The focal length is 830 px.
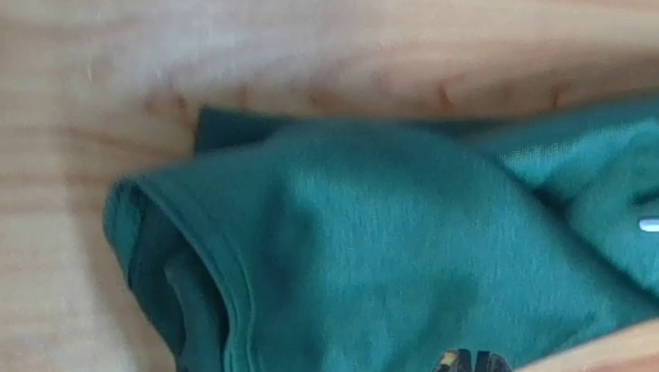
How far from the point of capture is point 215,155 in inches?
7.65

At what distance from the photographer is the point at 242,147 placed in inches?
7.73

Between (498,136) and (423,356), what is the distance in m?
0.06

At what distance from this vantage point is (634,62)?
0.26 metres

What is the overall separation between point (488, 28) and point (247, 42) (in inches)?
2.68

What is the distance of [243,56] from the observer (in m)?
0.20

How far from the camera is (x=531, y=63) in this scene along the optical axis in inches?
9.37

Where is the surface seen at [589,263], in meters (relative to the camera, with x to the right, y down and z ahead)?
(0.078, 0.023, 0.240)

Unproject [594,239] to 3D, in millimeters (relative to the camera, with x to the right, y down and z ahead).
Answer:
(81, 16, 243)

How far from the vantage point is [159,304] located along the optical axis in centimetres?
19.7

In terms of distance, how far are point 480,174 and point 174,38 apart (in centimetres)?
8.0

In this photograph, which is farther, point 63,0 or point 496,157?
point 496,157

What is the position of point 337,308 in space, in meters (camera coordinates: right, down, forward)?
(0.003, 0.030, 0.203)

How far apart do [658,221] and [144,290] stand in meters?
0.15

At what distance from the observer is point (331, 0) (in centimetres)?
20.6

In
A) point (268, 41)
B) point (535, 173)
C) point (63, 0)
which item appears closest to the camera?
point (63, 0)

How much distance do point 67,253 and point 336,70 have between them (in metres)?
0.08

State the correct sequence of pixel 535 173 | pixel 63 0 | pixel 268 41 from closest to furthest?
pixel 63 0, pixel 268 41, pixel 535 173

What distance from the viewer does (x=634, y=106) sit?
0.770 feet

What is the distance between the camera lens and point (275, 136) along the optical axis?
200 millimetres

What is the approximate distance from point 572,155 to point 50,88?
0.13 meters

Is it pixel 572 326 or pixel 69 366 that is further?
pixel 572 326
